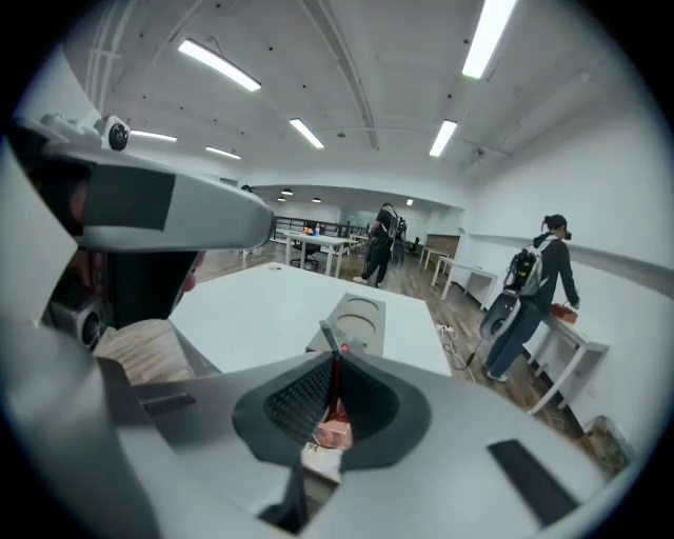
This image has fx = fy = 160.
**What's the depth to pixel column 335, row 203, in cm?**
522.5 cm.

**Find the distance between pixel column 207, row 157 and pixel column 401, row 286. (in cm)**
683.1 cm.

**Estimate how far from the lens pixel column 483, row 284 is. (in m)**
2.538 m.

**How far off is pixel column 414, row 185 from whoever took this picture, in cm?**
359.2 cm.

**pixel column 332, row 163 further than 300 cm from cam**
Yes.

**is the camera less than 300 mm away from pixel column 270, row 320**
No.

